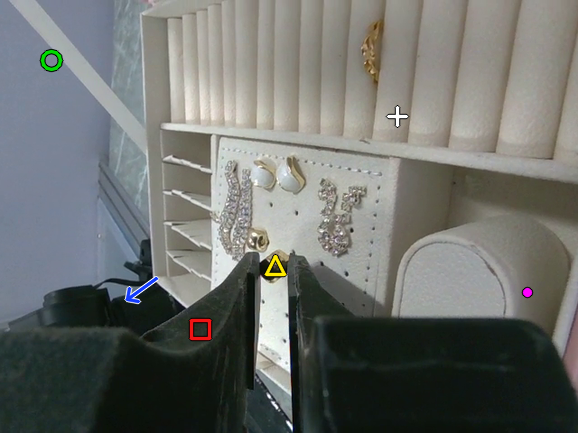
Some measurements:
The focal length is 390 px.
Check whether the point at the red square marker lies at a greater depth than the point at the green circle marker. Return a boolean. False
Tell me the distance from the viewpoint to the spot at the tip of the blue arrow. 40.4cm.
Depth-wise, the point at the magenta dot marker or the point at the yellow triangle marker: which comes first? The point at the magenta dot marker.
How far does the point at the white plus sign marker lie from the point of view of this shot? 12.4cm.
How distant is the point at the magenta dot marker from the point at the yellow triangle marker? 9.0cm.
